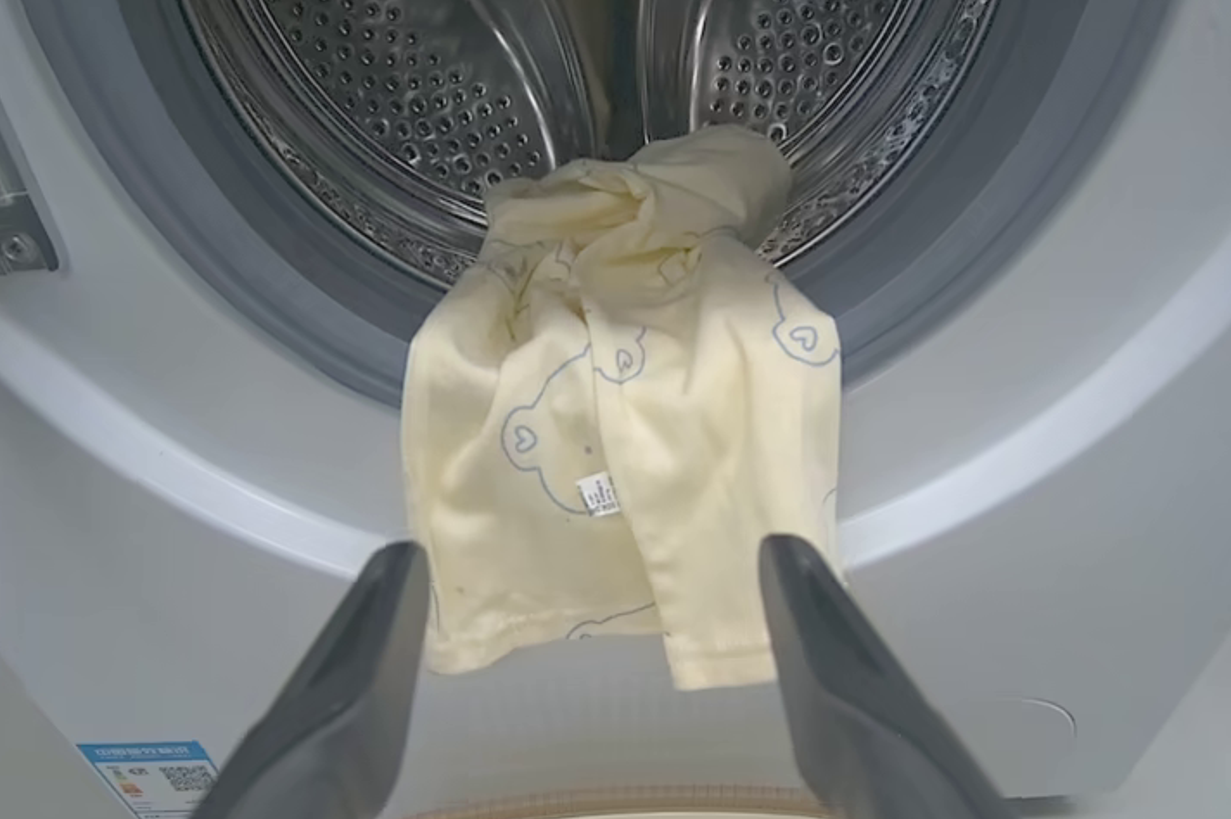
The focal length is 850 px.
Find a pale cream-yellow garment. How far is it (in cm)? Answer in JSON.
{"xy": [623, 415], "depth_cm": 28.5}
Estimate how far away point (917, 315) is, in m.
0.285
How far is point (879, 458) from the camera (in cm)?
32.5
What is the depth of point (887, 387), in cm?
30.7
